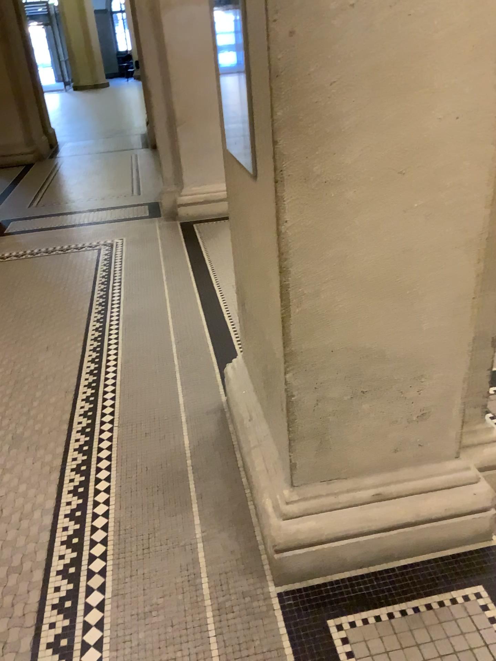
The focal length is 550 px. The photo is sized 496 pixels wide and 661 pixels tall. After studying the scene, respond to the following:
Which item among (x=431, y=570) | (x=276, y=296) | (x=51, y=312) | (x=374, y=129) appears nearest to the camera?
(x=374, y=129)

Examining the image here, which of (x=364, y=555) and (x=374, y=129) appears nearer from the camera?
(x=374, y=129)

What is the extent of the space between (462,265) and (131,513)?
55.6 inches

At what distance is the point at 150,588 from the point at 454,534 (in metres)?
0.98

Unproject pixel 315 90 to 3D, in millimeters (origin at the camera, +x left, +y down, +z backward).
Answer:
(-144, -492, -1159)

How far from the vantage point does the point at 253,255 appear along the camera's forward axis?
169 cm

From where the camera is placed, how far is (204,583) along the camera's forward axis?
5.63ft

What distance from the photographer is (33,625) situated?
1.63m

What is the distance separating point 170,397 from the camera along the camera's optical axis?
265cm

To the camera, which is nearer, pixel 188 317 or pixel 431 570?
pixel 431 570

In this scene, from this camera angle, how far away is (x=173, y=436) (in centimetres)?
239

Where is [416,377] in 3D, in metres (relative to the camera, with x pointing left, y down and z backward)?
(-0.48, 0.15, -1.57)

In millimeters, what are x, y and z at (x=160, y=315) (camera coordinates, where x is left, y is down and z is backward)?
(544, -52, -3449)

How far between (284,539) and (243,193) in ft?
3.37

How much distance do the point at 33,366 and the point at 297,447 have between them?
1898mm

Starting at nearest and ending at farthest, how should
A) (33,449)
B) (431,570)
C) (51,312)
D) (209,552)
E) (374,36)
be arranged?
(374,36), (431,570), (209,552), (33,449), (51,312)

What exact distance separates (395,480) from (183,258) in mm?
2962

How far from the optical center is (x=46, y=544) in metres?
1.89

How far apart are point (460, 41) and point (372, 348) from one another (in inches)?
29.5

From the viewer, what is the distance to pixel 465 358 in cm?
157

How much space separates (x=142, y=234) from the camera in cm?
489

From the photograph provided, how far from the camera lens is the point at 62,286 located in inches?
157

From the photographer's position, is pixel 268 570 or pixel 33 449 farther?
pixel 33 449
